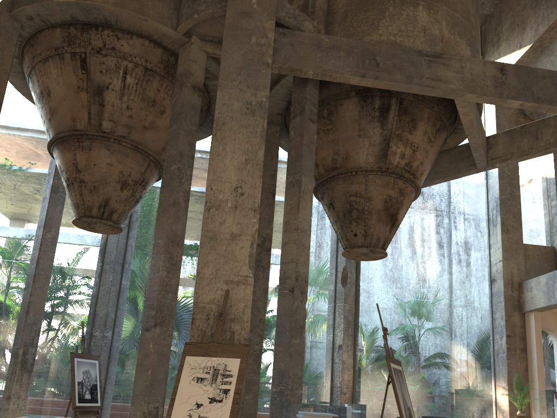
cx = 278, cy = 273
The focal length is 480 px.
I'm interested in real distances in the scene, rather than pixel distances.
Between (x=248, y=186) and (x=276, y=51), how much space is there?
2710 mm

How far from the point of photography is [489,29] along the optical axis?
43.2ft

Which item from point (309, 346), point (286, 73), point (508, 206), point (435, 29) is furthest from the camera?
point (309, 346)

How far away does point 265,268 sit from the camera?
893cm

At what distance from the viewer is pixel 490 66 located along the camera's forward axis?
7416 millimetres

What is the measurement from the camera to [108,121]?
759cm

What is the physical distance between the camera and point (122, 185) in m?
7.94

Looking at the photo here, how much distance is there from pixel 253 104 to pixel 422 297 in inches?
1829

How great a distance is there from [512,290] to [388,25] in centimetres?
690

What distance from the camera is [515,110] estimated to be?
1266 centimetres

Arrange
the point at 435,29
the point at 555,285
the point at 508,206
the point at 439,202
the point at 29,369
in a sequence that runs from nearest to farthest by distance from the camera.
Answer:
1. the point at 435,29
2. the point at 29,369
3. the point at 555,285
4. the point at 508,206
5. the point at 439,202

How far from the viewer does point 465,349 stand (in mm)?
51325

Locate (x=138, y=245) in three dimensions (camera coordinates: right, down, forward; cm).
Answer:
(-1266, -252, 4321)

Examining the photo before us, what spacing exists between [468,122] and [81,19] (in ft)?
20.7

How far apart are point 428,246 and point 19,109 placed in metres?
42.2

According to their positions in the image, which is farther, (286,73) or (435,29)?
(435,29)

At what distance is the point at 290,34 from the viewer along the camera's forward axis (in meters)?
7.07

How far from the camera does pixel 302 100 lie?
753cm

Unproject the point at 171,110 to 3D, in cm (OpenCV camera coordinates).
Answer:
(-164, -250, 735)

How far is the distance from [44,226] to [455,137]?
837 centimetres

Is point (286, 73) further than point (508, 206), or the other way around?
point (508, 206)

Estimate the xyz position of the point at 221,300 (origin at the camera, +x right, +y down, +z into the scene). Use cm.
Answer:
(-62, 29, 514)

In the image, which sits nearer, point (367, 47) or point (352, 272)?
point (367, 47)
